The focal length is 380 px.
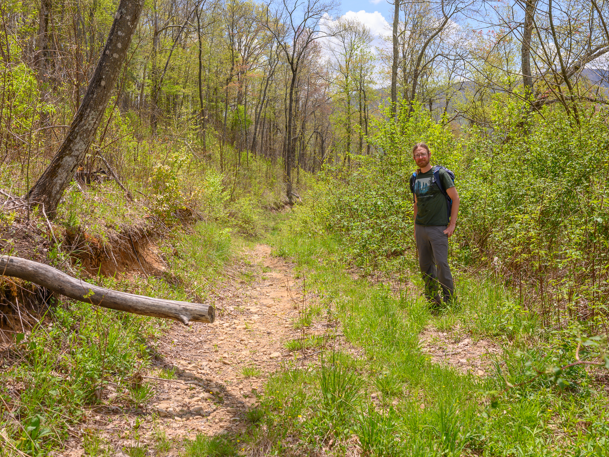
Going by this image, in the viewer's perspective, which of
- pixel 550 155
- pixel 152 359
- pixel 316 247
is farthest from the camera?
pixel 316 247

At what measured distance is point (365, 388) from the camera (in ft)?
11.7

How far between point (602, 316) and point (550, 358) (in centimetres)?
68

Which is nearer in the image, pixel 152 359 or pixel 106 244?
pixel 152 359

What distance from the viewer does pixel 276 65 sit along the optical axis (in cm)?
3002

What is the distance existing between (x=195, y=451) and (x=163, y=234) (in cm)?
501

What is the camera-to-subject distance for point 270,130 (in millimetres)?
36135

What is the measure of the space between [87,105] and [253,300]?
13.3 ft

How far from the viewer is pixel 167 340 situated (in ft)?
15.5

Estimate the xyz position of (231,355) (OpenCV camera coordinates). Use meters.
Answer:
(-0.93, 1.61, 4.74)

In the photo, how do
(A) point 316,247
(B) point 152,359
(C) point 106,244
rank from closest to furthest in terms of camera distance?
(B) point 152,359 < (C) point 106,244 < (A) point 316,247

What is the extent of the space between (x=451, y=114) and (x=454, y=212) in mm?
19209

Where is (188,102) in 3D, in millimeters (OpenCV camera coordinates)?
(-8305, -9003, 27093)

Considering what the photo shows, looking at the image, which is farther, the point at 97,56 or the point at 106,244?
the point at 97,56

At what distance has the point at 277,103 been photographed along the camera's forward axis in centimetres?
3742

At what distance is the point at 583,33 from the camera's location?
6.48 metres

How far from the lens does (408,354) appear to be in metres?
4.09

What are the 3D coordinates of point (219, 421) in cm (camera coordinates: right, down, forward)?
(-76, 171, 332)

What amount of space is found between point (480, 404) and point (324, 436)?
1365mm

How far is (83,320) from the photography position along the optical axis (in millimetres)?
3804

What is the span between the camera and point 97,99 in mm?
4756

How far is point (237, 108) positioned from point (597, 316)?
2492 cm

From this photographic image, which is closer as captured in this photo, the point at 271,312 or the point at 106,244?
the point at 106,244
